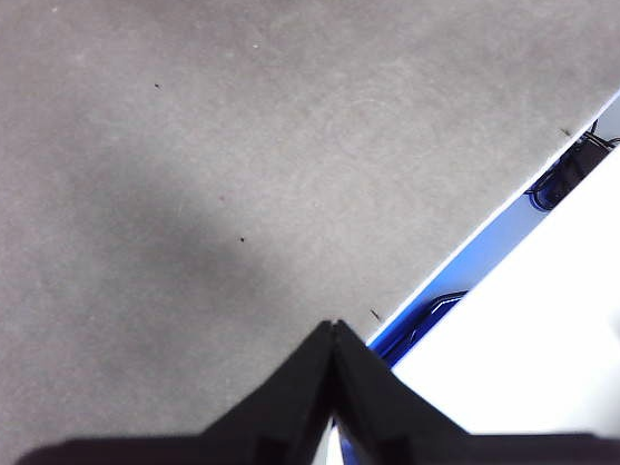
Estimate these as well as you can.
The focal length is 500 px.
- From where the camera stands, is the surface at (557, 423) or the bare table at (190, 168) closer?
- The closer one is the surface at (557, 423).
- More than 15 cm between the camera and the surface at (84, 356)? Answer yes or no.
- yes
